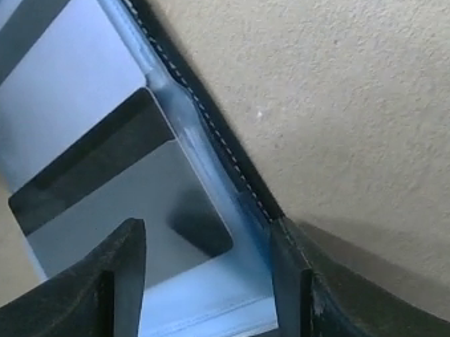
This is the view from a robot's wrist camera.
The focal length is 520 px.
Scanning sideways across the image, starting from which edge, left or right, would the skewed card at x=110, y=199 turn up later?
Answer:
right
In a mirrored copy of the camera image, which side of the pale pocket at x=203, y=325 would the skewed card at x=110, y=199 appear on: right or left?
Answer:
right
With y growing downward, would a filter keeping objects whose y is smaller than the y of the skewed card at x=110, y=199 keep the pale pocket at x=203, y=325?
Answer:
no
